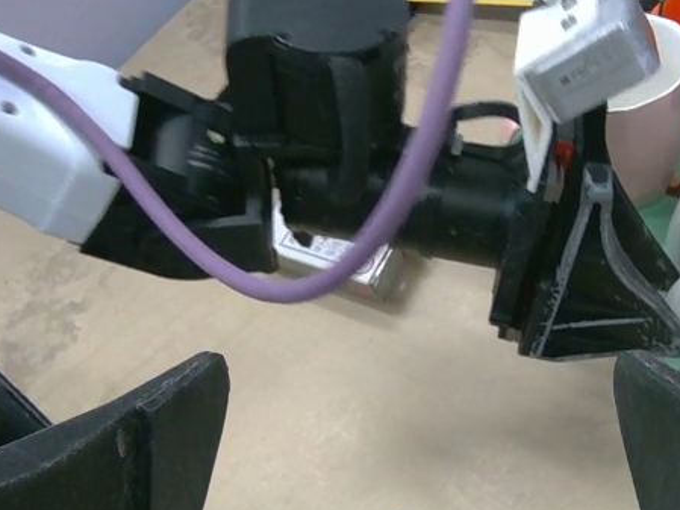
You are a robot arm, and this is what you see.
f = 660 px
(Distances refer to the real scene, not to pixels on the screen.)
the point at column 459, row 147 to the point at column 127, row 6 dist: 63.2 centimeters.
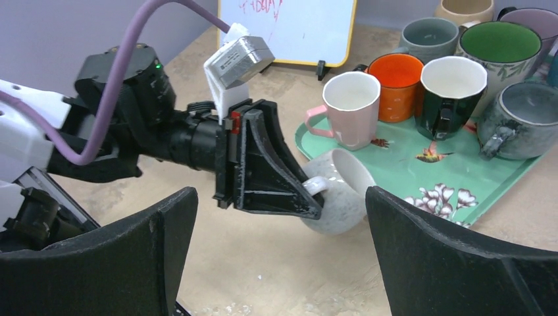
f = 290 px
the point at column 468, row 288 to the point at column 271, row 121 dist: 23.5 centimeters.
